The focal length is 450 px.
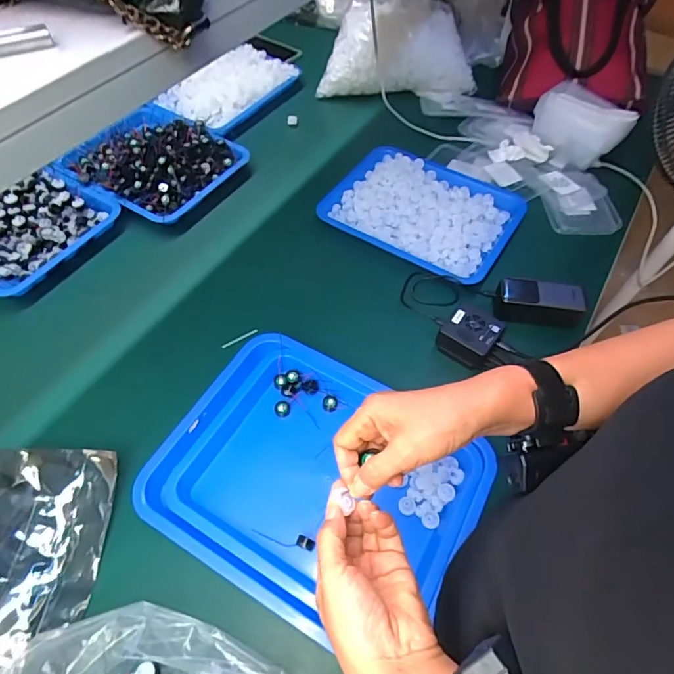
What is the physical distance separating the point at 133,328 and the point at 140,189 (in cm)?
25.5

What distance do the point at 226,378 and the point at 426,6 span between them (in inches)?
33.03

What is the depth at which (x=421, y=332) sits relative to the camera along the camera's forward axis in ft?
2.405

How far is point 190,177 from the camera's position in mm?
840

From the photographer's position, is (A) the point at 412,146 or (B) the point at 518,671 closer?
(B) the point at 518,671

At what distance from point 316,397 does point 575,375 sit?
365 mm

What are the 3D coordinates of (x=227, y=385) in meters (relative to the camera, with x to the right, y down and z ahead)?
(-0.153, 0.068, 0.634)

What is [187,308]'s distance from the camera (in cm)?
76.2

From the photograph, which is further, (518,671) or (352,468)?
(352,468)

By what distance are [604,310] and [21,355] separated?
1206 mm

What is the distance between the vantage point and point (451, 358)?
0.695 metres

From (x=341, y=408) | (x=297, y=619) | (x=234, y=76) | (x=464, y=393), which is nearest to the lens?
(x=464, y=393)

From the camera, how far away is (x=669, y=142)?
29.21 inches

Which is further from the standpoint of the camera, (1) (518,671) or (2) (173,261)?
(2) (173,261)

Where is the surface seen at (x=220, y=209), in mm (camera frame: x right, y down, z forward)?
(-226, -247, 878)

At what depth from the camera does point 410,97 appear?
1003 millimetres

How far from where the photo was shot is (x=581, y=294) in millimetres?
704

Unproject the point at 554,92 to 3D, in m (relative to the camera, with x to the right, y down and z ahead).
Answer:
(0.404, -0.454, 0.843)

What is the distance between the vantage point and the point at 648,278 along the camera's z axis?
1.009 meters

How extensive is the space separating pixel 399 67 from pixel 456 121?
160 millimetres

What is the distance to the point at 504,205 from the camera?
0.850 metres

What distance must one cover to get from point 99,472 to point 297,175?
67.4 centimetres

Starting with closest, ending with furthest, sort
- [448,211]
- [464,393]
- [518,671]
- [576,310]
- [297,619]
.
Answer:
[518,671] → [464,393] → [297,619] → [576,310] → [448,211]
